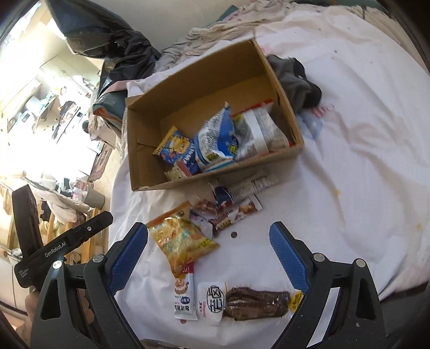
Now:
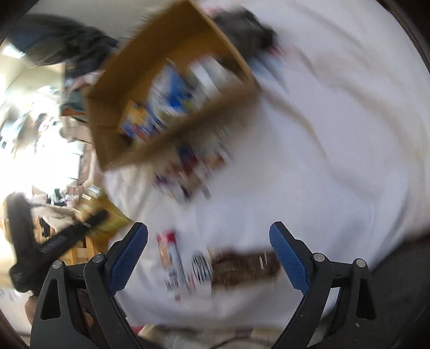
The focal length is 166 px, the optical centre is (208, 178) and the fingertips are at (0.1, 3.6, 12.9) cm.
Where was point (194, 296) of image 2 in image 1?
[201, 322]
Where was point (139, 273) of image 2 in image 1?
[147, 291]
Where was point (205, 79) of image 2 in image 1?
[255, 129]
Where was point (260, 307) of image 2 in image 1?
[262, 338]
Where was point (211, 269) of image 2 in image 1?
[225, 302]
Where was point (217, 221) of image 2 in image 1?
[238, 261]
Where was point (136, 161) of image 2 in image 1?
[168, 188]
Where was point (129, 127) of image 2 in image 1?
[168, 152]
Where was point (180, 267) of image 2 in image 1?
[193, 295]
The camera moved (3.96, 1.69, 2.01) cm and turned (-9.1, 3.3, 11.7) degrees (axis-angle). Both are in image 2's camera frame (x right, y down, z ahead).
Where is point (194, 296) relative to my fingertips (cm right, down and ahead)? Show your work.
Match in image 1: (201, 322)
Lens distortion: too large to triangulate
Estimated depth ≈ 19.2 cm
Right of the camera ≈ -1.9 cm
Down from the camera ≈ 16.8 cm
Offset = (right, down, depth) - fingertips = (-1.9, 16.8, 19.2) - (0.1, 3.6, 12.9) = (-2.0, 13.2, 6.3) cm
Between the fingers? no
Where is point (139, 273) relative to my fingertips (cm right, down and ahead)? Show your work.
Match in image 1: (147, 291)
Lens distortion: too large to triangulate
Estimated depth ≈ 25.8 cm
Right of the camera ≈ -13.0 cm
Down from the camera ≈ 17.9 cm
Offset = (right, down, depth) - fingertips = (-13.0, 17.9, 25.8) - (0.1, 3.6, 12.9) = (-13.1, 14.3, 12.9) cm
Between the fingers? no
